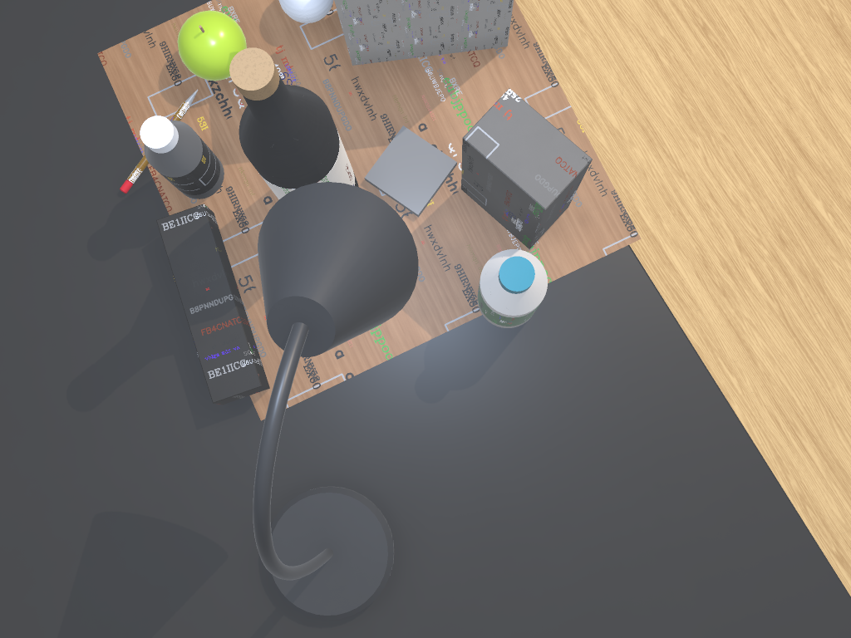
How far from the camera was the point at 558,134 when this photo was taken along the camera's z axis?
27.68 inches

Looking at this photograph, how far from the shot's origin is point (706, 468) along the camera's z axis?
0.812m

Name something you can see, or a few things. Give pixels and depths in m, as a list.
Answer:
- box [213,305]: 0.813 m

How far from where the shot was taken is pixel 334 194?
52.6cm

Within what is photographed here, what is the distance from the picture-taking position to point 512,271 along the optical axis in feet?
2.332

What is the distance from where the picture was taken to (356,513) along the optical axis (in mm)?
801

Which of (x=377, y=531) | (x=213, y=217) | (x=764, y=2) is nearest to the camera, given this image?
(x=377, y=531)

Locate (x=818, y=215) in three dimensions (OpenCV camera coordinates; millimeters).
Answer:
(745, -196, 1610)

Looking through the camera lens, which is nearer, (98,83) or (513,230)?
(513,230)

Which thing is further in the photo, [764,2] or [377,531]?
[764,2]

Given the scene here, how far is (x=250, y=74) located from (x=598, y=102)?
1.211 metres

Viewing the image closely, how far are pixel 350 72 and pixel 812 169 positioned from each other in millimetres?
1106

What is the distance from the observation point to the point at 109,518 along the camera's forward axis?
82.6cm

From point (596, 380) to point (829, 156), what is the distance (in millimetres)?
1069

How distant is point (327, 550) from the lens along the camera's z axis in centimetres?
78.4

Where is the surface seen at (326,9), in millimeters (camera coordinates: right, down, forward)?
(-100, -312, 855)

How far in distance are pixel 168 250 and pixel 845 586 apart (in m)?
1.337

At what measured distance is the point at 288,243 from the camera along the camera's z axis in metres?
0.505
